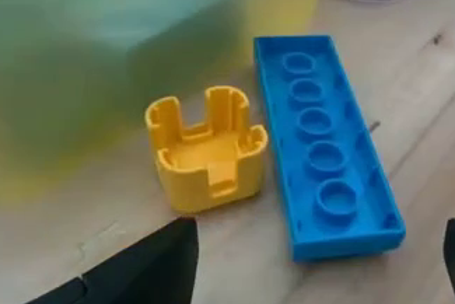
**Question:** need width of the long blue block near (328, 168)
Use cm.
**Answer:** My estimate is 3.3 centimeters.

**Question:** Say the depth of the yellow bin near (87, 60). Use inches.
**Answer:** Approximately 5.0 inches.

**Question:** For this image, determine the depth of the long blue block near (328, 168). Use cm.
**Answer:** That's 14.7 centimeters.

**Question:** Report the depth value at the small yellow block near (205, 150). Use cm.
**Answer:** Roughly 14.9 centimeters.

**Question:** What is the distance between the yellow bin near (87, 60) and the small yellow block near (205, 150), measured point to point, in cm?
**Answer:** Just about 4.4 centimeters.

